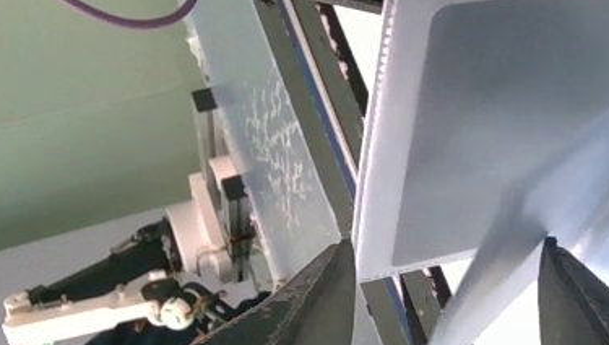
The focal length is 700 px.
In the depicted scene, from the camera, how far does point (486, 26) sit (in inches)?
4.53

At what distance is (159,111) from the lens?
1.848 m

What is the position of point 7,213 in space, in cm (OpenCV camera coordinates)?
(-75.8, 10.9, 202.5)

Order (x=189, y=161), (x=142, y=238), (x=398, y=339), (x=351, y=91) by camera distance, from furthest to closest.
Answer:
(x=189, y=161)
(x=142, y=238)
(x=398, y=339)
(x=351, y=91)

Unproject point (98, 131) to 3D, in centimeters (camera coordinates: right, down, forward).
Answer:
(-48.8, -10.1, 184.9)

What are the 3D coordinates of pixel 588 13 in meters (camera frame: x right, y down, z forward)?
(0.050, -0.029, 0.118)

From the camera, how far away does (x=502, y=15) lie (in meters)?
0.114

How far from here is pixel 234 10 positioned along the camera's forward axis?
598 mm

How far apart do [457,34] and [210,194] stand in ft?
3.401

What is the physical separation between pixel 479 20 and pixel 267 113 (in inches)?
18.87

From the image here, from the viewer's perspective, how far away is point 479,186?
147mm

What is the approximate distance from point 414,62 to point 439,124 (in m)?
0.017

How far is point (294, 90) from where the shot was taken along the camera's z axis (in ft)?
1.529

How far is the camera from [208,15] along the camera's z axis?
0.745m

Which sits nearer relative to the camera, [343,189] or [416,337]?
[416,337]

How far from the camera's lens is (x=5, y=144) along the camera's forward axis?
1.801m

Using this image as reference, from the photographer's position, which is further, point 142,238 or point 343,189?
point 142,238

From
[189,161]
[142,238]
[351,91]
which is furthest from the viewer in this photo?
[189,161]

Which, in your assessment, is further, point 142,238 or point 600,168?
point 142,238

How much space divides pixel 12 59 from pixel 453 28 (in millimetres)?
1620

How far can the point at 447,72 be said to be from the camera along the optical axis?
0.120 metres

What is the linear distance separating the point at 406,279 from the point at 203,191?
81.1 centimetres

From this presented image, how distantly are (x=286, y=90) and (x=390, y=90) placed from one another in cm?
36.9
